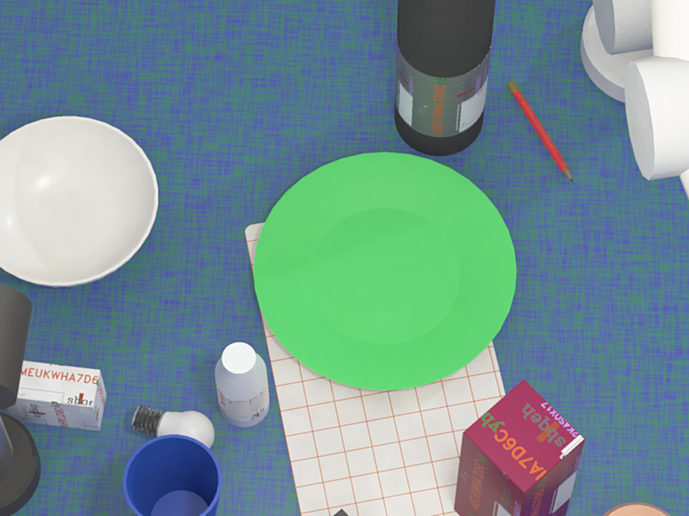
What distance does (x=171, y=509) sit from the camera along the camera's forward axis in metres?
2.098

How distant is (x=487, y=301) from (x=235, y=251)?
247mm

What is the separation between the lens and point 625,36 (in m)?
2.175

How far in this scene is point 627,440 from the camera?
212.9 centimetres

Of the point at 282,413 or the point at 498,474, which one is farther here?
the point at 282,413

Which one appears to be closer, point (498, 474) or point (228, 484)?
point (498, 474)

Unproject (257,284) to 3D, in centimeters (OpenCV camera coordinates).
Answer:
(-8.2, 2.5, 217.6)

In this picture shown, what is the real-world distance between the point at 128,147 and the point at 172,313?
166mm

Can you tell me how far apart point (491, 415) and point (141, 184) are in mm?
470

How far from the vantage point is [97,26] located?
232.1 cm

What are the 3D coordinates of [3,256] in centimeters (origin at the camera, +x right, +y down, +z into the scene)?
(-32.2, -0.1, 217.7)

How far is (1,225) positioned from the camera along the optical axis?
2.205 m

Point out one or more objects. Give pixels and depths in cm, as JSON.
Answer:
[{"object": "bottle", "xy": [242, 385], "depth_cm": 205.9}, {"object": "bulb", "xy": [174, 424], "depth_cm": 209.7}]

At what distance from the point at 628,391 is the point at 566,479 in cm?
19.5

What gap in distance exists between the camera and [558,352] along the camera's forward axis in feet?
7.110

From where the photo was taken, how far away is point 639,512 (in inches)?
81.21

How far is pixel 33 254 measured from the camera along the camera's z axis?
2206 mm
